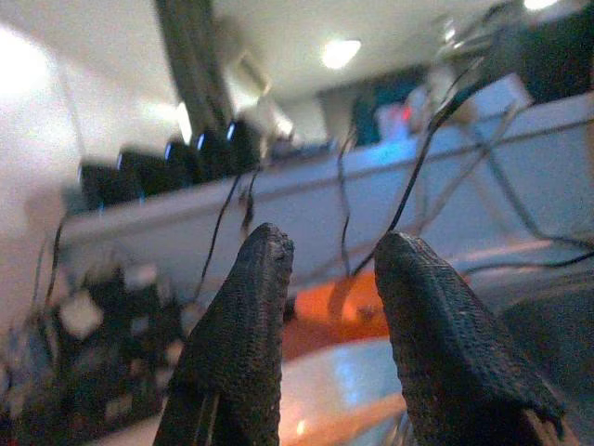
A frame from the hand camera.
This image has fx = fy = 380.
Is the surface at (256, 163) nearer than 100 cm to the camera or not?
Yes
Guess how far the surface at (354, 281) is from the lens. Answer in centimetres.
51
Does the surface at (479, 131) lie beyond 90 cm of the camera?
No
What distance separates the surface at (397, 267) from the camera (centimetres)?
8
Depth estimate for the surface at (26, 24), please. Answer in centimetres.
73
